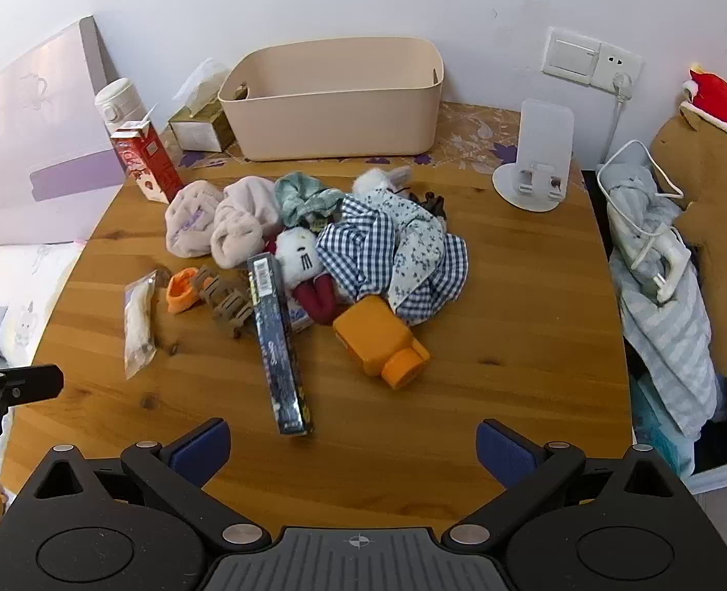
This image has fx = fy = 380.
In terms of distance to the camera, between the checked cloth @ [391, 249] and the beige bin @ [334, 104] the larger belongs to the beige bin.
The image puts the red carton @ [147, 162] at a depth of 419 mm.
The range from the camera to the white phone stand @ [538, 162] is 381 mm.
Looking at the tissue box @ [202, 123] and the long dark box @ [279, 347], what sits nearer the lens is the long dark box.
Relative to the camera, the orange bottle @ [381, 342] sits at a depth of 305 mm.
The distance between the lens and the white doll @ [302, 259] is 337 mm.
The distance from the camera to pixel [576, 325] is 342 mm.
